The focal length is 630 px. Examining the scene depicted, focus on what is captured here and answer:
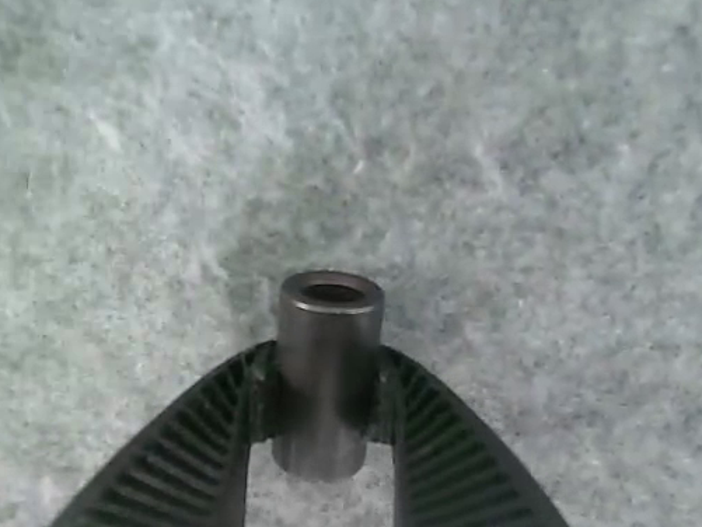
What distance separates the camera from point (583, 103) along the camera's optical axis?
117 millimetres

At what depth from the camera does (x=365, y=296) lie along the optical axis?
110 mm

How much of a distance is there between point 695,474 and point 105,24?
147mm

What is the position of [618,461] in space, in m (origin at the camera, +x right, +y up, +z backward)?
(0.056, -0.041, -0.131)

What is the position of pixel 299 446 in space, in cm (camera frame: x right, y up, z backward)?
(-0.9, -3.3, -11.5)

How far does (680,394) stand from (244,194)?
3.81 inches

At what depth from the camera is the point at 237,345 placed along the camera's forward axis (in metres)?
0.129

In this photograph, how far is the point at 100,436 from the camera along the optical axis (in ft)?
0.439

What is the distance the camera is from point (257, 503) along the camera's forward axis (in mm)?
135

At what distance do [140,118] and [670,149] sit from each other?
10.0 centimetres

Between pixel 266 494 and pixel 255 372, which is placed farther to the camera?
pixel 266 494

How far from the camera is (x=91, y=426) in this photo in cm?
13.3

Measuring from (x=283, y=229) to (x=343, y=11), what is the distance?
0.042 m

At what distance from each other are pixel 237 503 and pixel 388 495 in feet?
0.155

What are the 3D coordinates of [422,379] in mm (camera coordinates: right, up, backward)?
(13, -21, -112)

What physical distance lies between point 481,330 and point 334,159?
0.147 ft

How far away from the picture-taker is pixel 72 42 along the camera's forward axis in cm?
11.8

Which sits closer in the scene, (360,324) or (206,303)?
(360,324)

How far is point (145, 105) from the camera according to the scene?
0.119m

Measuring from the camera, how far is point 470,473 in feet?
0.304
